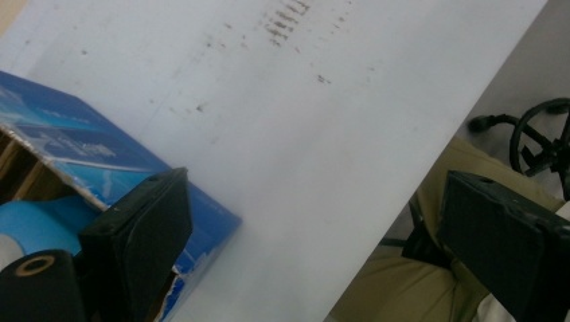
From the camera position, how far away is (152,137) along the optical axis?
0.339m

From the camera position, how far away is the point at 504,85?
0.996 metres

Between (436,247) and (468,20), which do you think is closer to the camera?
(468,20)

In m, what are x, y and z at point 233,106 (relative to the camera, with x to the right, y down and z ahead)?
(-0.061, -0.063, 0.338)

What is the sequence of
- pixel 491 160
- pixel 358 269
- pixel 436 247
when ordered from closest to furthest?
pixel 358 269, pixel 491 160, pixel 436 247

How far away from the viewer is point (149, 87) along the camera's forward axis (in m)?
0.341

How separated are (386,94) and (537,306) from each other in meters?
0.302

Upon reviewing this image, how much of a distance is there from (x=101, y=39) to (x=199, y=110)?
5.79 inches

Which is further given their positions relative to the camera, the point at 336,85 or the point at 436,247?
the point at 436,247

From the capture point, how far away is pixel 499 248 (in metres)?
0.071

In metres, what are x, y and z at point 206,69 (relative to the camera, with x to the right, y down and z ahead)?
(-0.093, -0.108, 0.340)

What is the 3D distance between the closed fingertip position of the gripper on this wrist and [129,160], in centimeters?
20.9

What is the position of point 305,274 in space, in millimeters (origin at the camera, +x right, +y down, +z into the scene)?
(23, 129, 332)

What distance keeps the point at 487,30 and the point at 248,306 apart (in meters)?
0.424

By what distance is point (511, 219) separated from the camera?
0.220ft

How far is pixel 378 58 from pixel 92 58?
0.338 m

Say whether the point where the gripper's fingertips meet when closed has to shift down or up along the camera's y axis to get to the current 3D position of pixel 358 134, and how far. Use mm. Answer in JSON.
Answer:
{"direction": "up", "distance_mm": 38}

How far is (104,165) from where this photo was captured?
0.699 ft

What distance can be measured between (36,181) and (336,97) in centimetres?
29.8

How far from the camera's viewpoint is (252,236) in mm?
333

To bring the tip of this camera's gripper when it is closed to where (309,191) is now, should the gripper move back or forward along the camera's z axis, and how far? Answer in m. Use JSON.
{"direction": "forward", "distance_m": 0.221}

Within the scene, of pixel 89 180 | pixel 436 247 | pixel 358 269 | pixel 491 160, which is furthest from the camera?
pixel 436 247

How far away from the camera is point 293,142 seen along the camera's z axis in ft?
1.103

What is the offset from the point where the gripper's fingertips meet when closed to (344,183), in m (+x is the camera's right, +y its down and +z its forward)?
(0.058, 0.018, 0.221)

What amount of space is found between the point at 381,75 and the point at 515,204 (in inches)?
11.59

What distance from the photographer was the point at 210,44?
0.341m
